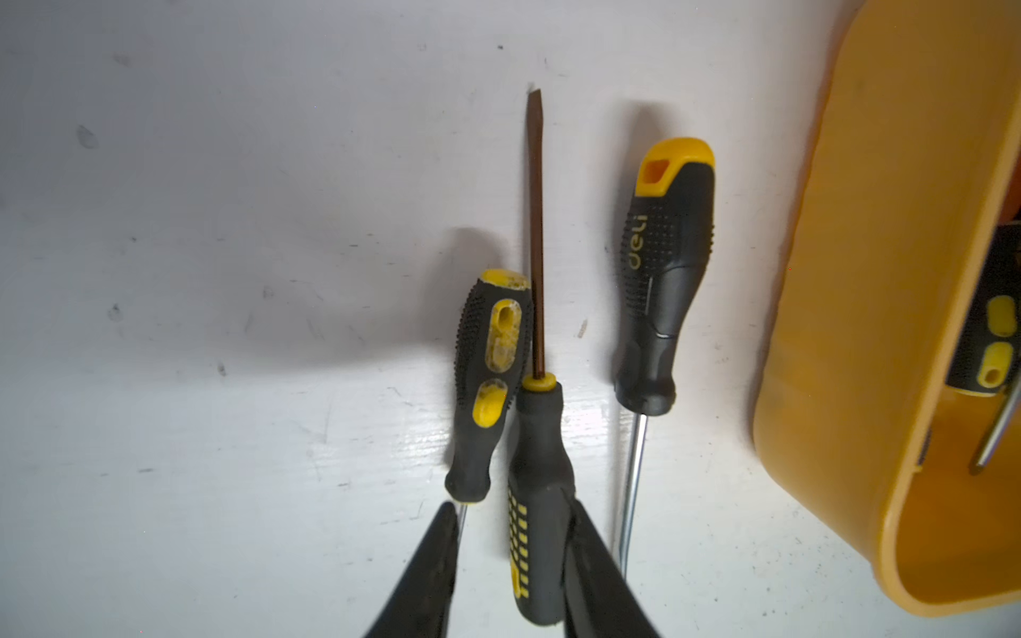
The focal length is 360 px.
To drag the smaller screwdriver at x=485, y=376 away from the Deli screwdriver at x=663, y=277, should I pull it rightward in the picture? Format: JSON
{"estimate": "no"}
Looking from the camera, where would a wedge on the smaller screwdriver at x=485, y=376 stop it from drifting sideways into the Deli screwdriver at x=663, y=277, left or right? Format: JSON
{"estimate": "right"}
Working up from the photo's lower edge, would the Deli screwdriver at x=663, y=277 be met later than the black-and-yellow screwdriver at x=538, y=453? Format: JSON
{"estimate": "yes"}
